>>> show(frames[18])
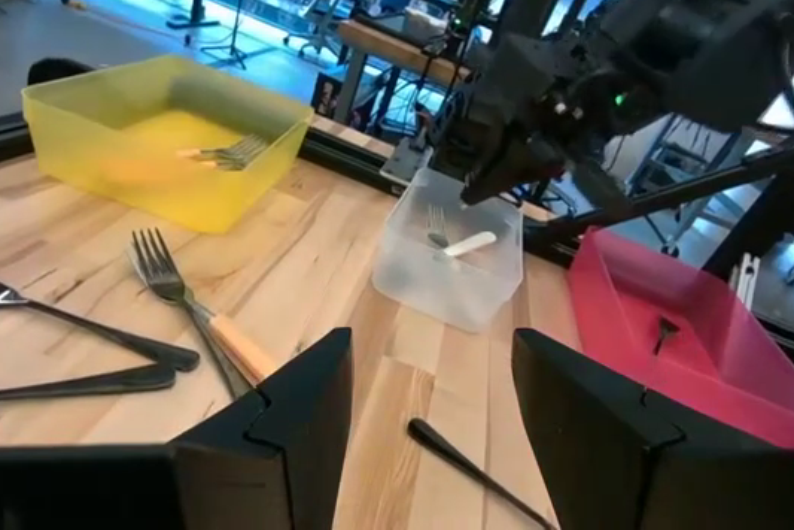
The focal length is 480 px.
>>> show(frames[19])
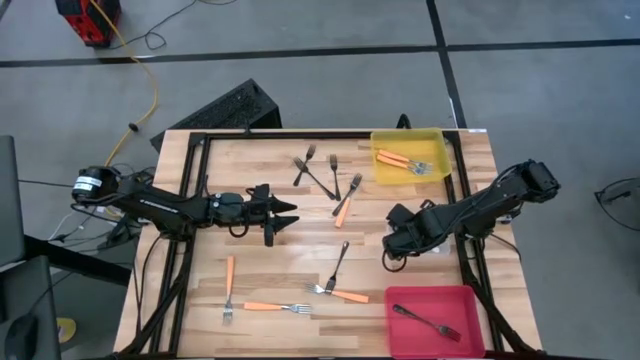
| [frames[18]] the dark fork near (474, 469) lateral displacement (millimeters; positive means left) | -43 |
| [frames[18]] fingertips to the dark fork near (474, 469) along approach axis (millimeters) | 146 |
